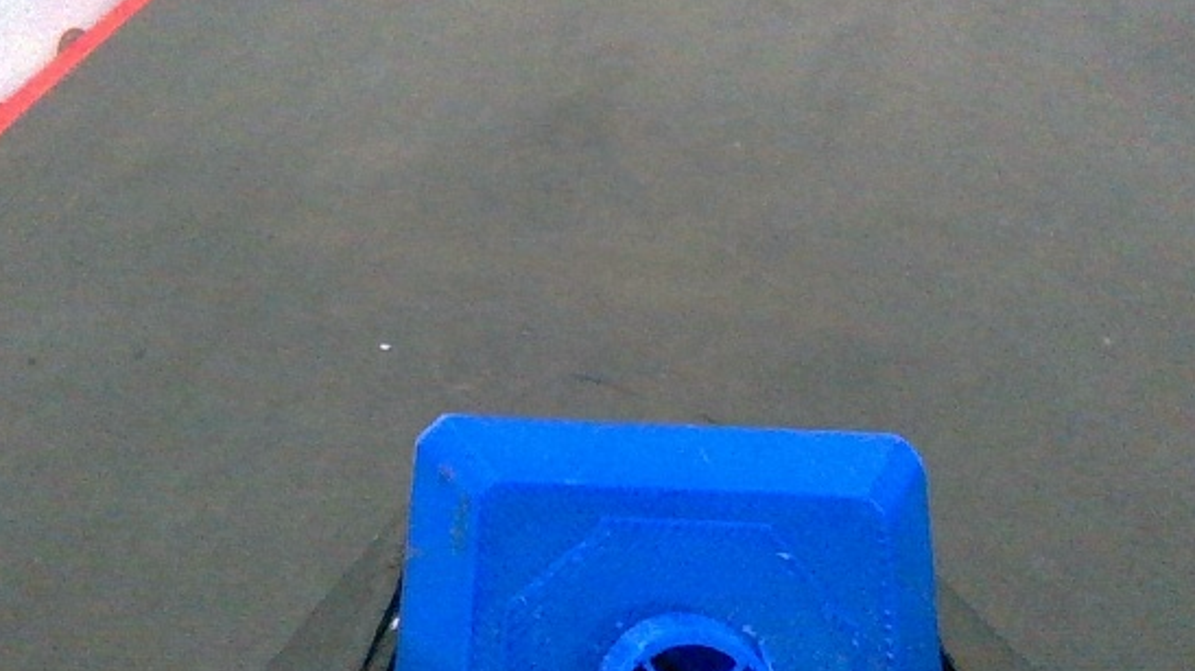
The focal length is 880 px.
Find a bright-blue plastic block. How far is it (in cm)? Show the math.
Position in the image: (665, 621)
Edge pixels: (403, 618), (936, 618)
Size in pixels = 936 - 403 = 533 px
Physical size ~ 4.3 cm
Distance = focal length * physical size / size in pixels = 880 * 4.3 / 533 = 7.1 cm
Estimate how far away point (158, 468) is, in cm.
44.4
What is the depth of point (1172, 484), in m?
0.363
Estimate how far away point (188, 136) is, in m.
0.733
